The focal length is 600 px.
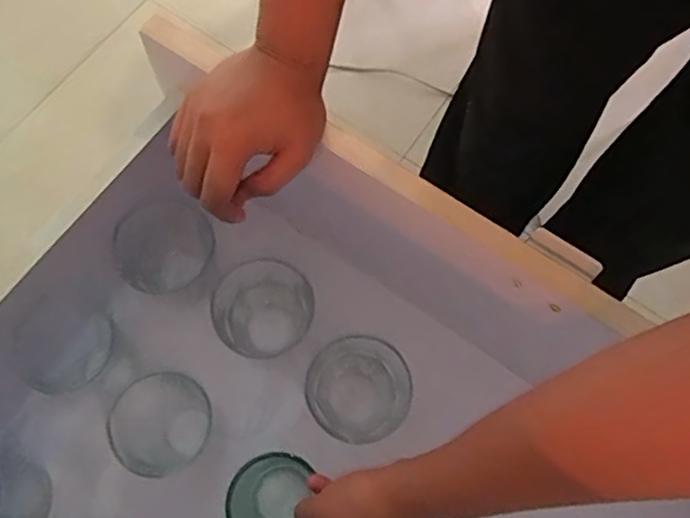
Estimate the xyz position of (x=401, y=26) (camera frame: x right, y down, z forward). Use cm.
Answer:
(12.1, -49.6, 129.1)

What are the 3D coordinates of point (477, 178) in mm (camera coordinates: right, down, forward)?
(170, -103, 774)

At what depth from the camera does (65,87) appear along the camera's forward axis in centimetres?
104.8

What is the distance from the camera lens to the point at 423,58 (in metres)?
1.120

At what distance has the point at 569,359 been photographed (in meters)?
0.530

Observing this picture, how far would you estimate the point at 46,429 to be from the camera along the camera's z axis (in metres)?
0.526

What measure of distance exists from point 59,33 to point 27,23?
0.205 ft

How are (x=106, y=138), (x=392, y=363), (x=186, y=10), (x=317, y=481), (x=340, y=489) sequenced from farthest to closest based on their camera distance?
(x=186, y=10)
(x=106, y=138)
(x=392, y=363)
(x=317, y=481)
(x=340, y=489)

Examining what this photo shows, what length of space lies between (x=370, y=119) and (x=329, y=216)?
47.9 cm

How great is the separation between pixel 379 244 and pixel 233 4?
2.493 ft

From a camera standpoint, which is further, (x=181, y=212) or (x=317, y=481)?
(x=181, y=212)

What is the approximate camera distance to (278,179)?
0.414 meters

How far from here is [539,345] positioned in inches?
21.53

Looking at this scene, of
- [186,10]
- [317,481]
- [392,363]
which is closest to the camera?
[317,481]

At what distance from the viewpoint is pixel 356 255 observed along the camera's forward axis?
62.6cm

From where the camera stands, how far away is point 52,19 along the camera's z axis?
1.105 metres

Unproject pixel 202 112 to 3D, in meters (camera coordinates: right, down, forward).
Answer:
(-0.093, -0.095, 0.392)

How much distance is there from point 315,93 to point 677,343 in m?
0.269

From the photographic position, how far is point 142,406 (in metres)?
0.541

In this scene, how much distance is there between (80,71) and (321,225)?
67.9 centimetres

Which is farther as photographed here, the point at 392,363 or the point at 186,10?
the point at 186,10

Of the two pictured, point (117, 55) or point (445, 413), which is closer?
point (445, 413)

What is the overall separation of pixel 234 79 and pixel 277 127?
44mm
